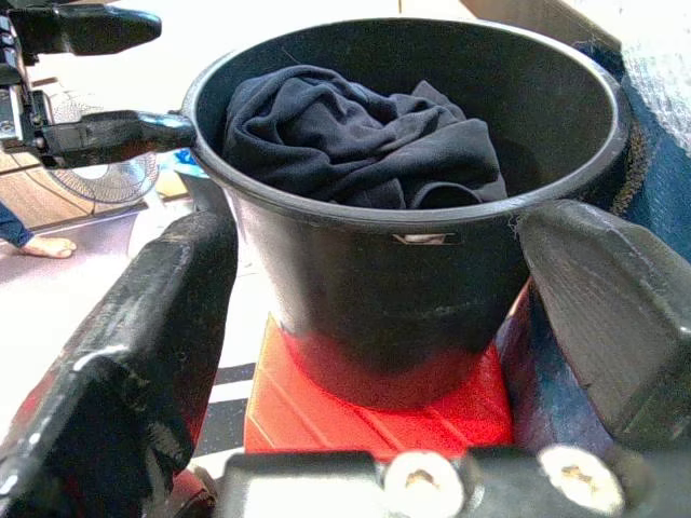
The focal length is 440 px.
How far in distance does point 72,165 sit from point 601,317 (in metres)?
0.239

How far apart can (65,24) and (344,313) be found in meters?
0.233

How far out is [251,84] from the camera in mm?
341

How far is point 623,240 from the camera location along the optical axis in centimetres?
7.1

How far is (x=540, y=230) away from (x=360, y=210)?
0.394 ft

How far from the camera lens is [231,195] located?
26.7 centimetres

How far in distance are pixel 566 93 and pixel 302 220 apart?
25.6cm

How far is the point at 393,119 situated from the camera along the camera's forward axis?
379 mm

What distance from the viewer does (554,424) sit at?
1.077ft

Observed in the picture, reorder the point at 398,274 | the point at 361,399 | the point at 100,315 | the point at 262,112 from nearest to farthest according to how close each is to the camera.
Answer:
the point at 100,315 → the point at 398,274 → the point at 262,112 → the point at 361,399

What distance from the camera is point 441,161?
0.323m

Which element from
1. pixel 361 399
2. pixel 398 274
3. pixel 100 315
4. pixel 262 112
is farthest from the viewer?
pixel 361 399

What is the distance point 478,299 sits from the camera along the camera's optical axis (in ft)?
0.930

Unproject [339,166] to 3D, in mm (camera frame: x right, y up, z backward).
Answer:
(-4, 60, -306)

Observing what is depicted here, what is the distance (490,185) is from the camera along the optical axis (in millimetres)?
344

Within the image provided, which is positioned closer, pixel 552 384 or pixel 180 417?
pixel 180 417

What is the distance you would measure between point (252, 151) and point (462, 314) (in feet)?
0.584

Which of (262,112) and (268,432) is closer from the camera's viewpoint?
(262,112)

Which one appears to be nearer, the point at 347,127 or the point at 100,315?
the point at 100,315

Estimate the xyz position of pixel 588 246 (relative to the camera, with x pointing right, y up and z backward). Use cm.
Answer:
(4.3, 0.1, -7.7)

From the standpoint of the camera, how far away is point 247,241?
0.313 m

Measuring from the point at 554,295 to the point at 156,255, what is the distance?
78 millimetres

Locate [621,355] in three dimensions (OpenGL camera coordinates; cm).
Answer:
(4.4, -1.7, -7.0)
